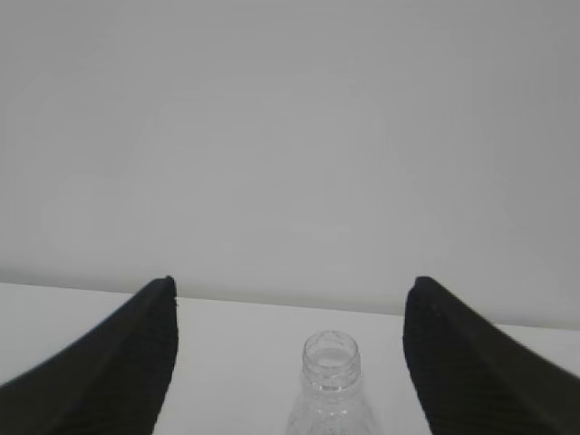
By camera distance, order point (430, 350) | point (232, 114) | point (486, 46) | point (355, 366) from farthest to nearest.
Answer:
point (232, 114) > point (486, 46) > point (355, 366) > point (430, 350)

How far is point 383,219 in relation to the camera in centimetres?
49.3

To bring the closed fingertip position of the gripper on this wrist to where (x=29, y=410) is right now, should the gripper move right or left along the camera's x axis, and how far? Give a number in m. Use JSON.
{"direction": "left", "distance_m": 0.037}

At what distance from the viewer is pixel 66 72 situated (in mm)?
489

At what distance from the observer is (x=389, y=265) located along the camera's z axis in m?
0.52

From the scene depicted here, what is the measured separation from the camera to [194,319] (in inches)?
21.00

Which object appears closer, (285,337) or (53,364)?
(53,364)

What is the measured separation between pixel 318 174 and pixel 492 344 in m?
0.41

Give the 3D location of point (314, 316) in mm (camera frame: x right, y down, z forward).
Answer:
(26, 136, 526)

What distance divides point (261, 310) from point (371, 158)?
0.750 feet

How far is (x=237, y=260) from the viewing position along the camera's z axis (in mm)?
560

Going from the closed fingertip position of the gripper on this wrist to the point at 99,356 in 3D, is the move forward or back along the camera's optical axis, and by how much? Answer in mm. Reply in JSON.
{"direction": "back", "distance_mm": 41}

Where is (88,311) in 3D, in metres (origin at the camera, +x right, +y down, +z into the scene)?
(-0.256, 0.138, 0.564)

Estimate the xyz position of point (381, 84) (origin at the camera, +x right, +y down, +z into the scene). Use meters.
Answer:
(0.086, -0.112, 0.429)

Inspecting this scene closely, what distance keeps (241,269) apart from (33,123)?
302mm

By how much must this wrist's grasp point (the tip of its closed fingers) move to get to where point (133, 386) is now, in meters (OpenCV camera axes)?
(-0.031, 0.012, -0.030)

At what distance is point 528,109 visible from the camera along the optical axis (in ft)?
1.35

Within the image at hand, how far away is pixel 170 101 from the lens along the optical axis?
1.577 ft

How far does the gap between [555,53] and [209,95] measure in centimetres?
32.5

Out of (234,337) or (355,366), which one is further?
(234,337)

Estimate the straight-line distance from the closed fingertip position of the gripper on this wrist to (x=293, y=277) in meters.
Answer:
0.44

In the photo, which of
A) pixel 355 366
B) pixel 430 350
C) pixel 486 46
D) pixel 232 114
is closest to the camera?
pixel 430 350

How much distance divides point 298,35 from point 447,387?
0.39m

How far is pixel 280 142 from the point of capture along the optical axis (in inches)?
18.80

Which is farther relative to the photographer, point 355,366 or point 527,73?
point 527,73

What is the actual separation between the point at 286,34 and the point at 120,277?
0.40 meters

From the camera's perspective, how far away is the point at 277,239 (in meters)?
0.53
